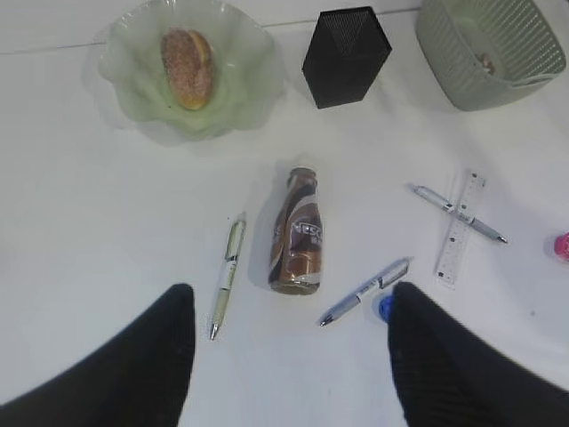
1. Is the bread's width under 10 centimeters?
yes
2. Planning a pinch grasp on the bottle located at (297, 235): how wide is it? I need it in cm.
5.4
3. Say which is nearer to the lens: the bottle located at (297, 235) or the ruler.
bottle
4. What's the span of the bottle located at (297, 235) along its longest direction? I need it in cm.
14.9
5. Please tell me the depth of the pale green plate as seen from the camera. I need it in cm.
59.1
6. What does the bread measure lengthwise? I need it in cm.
9.5
